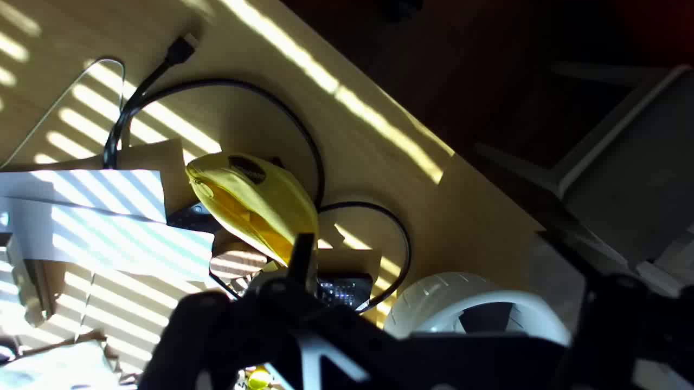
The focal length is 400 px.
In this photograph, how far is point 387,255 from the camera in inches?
22.96

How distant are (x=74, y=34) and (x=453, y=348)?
0.492 m

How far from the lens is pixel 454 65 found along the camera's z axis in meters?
1.290

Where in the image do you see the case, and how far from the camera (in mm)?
(255,189), 421 mm

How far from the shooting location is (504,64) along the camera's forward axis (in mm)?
1309

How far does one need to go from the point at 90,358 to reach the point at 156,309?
104 millimetres

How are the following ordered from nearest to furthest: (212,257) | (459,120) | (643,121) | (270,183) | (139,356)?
(270,183) → (212,257) → (139,356) → (643,121) → (459,120)

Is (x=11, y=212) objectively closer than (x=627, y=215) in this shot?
Yes

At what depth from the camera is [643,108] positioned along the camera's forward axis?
96.3 cm

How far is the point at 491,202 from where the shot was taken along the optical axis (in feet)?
1.942

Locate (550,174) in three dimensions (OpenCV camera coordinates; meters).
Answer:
(0.520, -0.062, 1.033)

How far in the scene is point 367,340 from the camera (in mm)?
86

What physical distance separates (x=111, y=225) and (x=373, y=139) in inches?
13.01

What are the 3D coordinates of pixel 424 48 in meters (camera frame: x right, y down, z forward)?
(0.235, -0.473, 1.255)

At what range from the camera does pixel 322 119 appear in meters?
0.495

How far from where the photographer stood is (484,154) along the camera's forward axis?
1337mm

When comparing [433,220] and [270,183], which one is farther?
[433,220]

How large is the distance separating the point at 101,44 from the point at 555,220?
4.129 feet
